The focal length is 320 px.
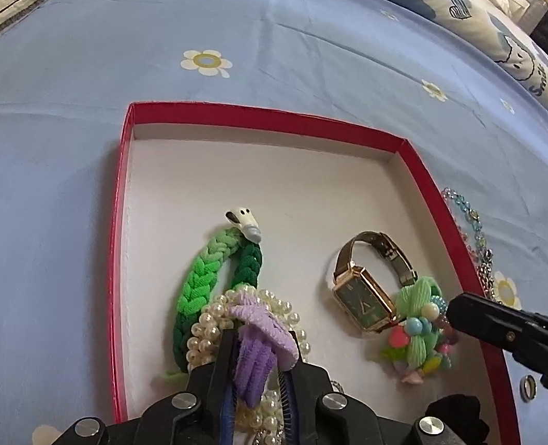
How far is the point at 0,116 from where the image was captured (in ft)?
0.55

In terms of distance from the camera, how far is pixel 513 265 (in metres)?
0.26

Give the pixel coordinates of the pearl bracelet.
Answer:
(216,328)

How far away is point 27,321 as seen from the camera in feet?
0.36

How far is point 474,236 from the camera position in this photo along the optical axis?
0.827 ft

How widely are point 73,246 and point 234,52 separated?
0.24 meters

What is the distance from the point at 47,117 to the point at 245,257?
0.18 m

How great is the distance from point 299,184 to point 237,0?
33.7cm

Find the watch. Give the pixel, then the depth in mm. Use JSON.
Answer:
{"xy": [363, 302], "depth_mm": 158}

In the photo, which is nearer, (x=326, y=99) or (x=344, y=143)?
(x=344, y=143)

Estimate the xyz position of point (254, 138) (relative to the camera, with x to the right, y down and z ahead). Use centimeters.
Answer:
(-1.3, -5.8, 21.6)

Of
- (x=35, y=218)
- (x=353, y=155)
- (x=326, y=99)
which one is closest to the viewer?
(x=35, y=218)

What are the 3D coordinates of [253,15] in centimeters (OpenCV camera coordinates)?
(-2.2, -26.8, 34.8)

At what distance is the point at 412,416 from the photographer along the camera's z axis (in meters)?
0.14

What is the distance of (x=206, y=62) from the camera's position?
0.859 ft

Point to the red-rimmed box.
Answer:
(120,250)

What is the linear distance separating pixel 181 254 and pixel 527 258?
0.35 metres

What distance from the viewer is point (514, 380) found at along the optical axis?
7.07 inches

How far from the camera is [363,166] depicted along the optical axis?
9.51 inches

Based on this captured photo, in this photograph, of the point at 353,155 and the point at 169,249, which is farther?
the point at 353,155

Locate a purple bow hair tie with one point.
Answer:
(254, 354)
